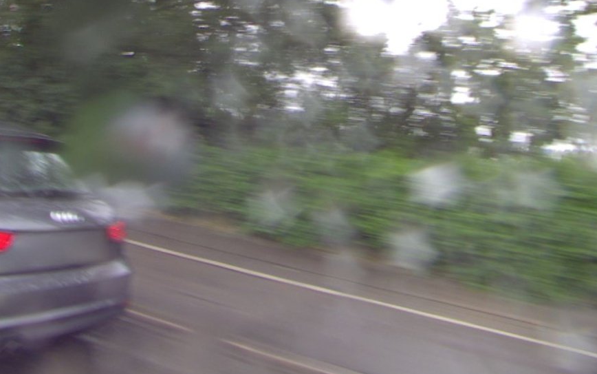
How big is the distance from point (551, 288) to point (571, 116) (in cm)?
762

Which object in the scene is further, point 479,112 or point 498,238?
point 479,112

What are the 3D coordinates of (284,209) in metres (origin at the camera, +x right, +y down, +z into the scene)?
(-0.22, 0.29, 9.36)

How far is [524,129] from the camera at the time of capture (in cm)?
1576

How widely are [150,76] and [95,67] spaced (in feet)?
4.68

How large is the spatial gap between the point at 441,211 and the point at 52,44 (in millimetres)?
7522

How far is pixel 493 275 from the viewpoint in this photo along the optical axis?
827 cm

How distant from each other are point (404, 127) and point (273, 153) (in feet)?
19.1

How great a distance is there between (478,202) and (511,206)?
1.43 feet

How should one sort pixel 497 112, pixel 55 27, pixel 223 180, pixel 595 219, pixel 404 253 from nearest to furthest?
pixel 595 219 < pixel 404 253 < pixel 223 180 < pixel 55 27 < pixel 497 112

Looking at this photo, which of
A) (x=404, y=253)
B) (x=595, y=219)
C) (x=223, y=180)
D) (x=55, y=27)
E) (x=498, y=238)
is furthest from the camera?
(x=55, y=27)

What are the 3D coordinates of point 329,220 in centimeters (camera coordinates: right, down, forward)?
(39, 41, 917)

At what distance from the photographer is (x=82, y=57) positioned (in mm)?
11467

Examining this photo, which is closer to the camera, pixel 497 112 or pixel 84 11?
pixel 84 11

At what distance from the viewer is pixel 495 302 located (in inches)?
299

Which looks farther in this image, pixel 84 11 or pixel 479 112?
pixel 479 112

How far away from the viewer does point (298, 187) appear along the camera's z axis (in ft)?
31.6

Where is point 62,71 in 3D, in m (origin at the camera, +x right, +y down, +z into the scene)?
(-4.23, -1.99, 11.77)

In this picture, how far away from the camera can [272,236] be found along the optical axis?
369 inches

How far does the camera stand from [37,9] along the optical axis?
39.5 ft

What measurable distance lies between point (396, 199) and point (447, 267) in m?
1.01

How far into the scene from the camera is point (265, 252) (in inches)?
348

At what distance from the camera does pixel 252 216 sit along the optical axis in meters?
9.51
